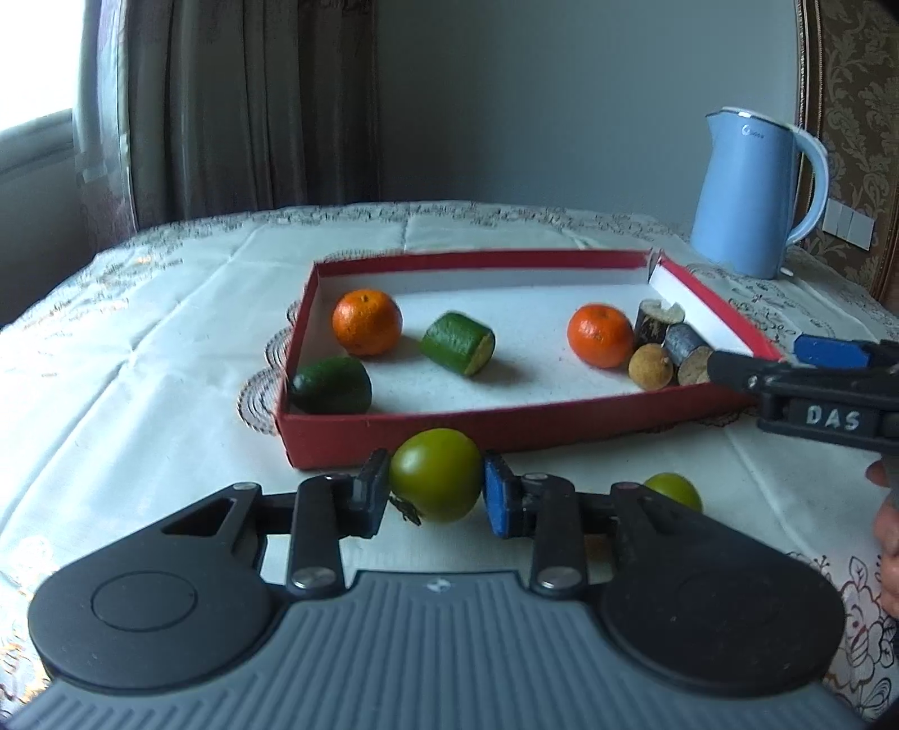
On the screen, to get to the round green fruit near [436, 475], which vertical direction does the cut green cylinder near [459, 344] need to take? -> down
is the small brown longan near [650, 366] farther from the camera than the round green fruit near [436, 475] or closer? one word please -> farther
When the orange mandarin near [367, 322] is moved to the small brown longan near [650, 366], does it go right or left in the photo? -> right
